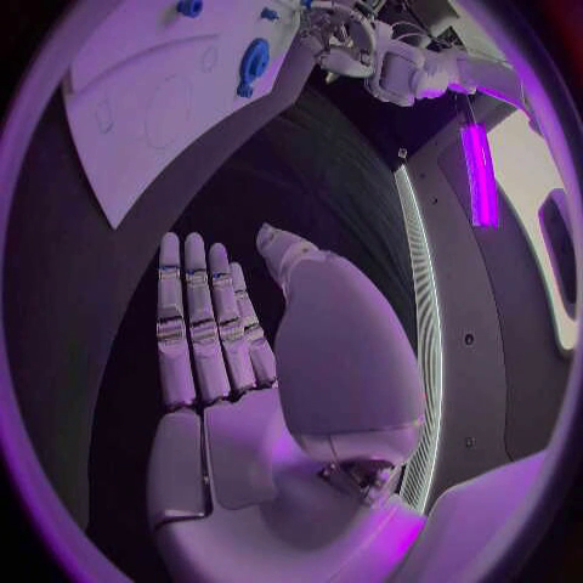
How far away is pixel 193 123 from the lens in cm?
14.2
